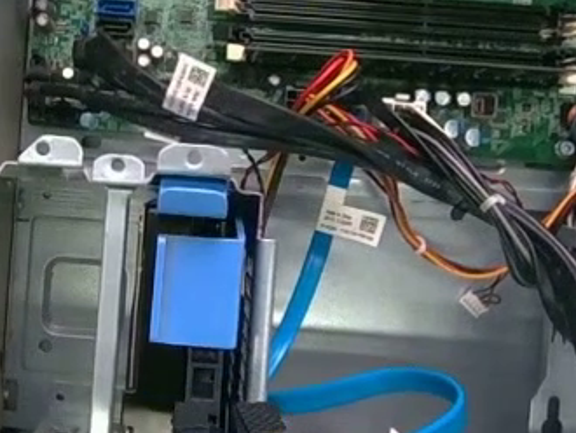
Depth comparison between point <257, 88> and point <133, 100>: which is farther? point <257, 88>
What's the range from the camera to point <325, 46>? 0.299 m
So is point <428, 21> further from the camera than 0.7 m, would you say? no
Let me know the depth of point <514, 2>. 0.319 m
depth of point <58, 308> 0.313 m
From the camera, how far is point <475, 42>? 0.310 m
How far off is point <325, 46> from point <514, 2>? 0.088 m
